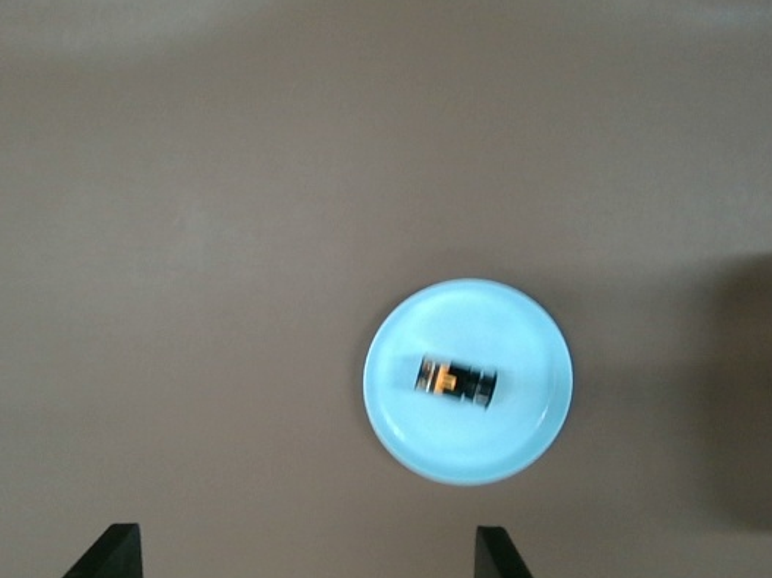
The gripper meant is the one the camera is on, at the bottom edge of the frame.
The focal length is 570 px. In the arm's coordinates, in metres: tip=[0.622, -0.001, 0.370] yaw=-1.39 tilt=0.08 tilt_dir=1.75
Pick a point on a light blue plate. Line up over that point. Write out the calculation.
Light blue plate: pixel (484, 325)
Going straight down, the gripper lands at: (366, 376)
Error right in the image ~ 0.107 m
Error up in the image ~ 0.045 m
Image right, in the arm's axes = (cos(yaw), sin(yaw)) = (cos(-1.39), sin(-1.39)) = (0.180, -0.984)
Image up, in the arm's axes = (-sin(yaw), cos(yaw)) = (0.984, 0.180)
Move = error right * image right + error up * image up = 0.107 * (0.180, -0.984) + 0.045 * (0.984, 0.180) = (0.064, -0.097) m
Goal = tip + move = (0.622, -0.001) + (0.064, -0.097) = (0.686, -0.098) m
Distance to move = sqrt(0.064**2 + (-0.097)**2) = 0.116 m
Lined up to begin with (within 0.02 m)? 0.116 >= 0.02, so no
